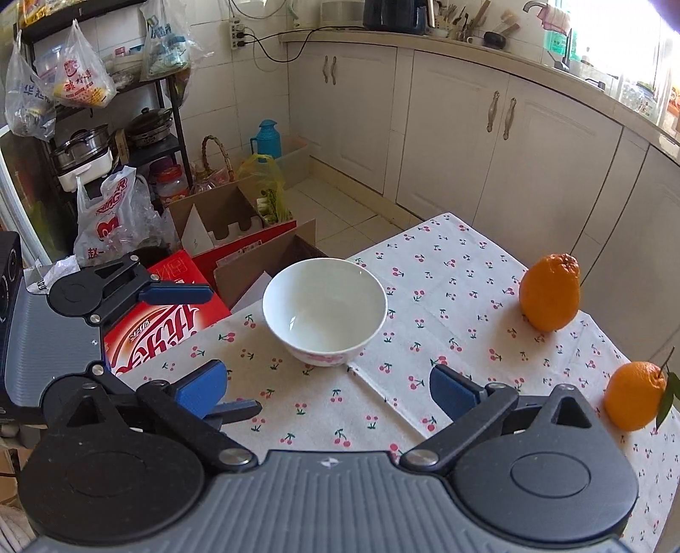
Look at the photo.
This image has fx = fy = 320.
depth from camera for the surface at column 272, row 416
About 0.260 meters.

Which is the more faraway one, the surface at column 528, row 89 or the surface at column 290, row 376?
The surface at column 528, row 89.

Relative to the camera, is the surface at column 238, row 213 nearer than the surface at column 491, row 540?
No.

